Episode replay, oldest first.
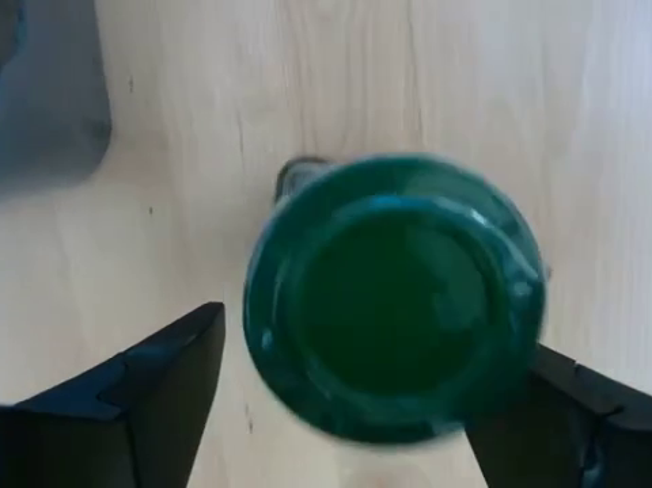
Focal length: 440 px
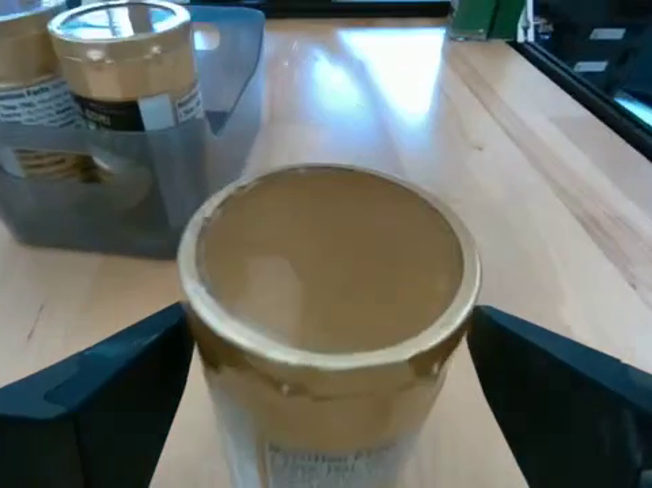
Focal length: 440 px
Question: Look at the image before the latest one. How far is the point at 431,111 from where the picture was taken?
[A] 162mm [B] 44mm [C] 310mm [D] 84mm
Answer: A

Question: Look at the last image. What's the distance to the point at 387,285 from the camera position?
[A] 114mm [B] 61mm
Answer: A

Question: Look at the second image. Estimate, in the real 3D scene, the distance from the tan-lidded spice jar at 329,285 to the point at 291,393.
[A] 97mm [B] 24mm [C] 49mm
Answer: C

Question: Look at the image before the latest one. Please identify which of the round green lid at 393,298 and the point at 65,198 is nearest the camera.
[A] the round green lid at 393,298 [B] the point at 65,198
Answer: A

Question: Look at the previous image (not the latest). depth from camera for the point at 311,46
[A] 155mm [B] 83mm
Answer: A

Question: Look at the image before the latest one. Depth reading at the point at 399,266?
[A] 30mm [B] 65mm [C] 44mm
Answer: B

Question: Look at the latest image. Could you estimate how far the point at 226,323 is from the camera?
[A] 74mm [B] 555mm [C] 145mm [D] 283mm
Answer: A

